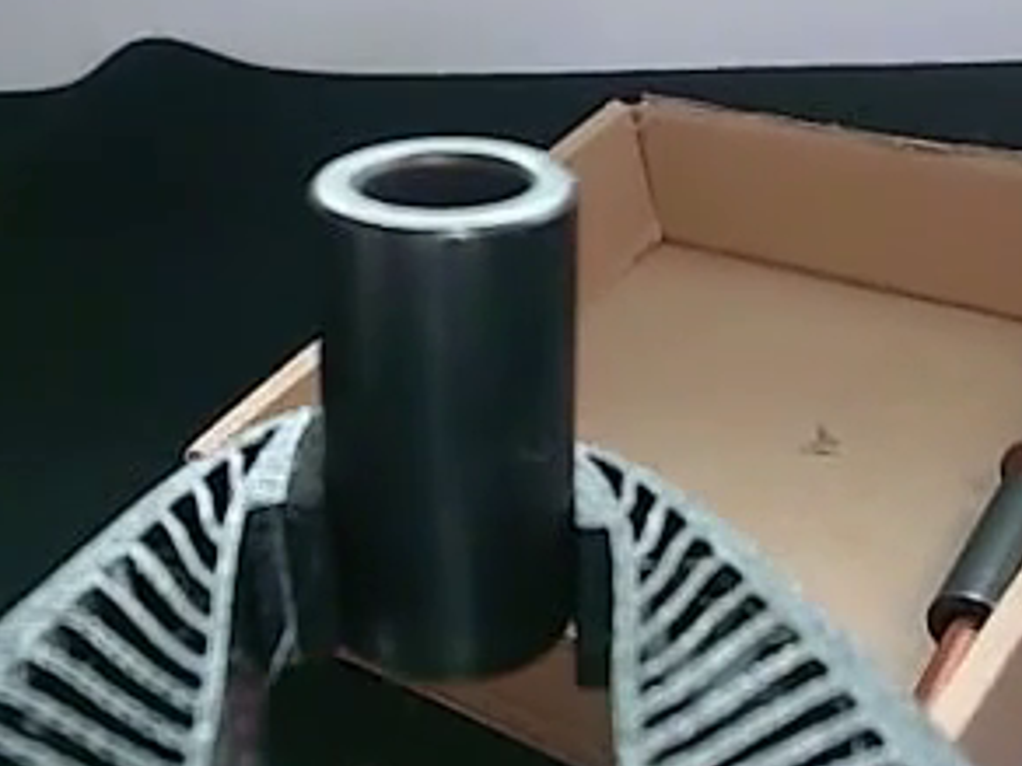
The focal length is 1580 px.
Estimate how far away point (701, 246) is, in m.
0.407
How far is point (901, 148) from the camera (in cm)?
35.5
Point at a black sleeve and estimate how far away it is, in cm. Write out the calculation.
Location: (442, 414)
Opposite edges: (444, 138), (444, 680)
Apparent size = 680 - 138 = 542 px
Physical size ≈ 4.2 cm
Depth = focal length · physical size / apparent size = 1580 · 4.2 / 542 = 12.2 cm
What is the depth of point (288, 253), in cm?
45.2
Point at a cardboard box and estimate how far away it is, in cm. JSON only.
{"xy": [918, 309], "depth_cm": 37.0}
